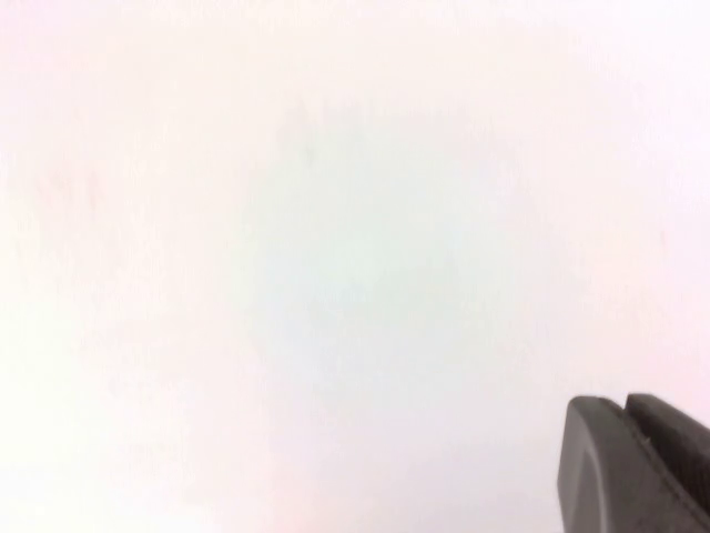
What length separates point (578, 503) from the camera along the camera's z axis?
0.107 meters

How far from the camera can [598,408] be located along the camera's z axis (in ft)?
0.349

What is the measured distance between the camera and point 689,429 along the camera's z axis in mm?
100

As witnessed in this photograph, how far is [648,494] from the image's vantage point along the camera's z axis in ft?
0.264

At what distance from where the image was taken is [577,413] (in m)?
0.112

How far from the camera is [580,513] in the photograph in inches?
4.15
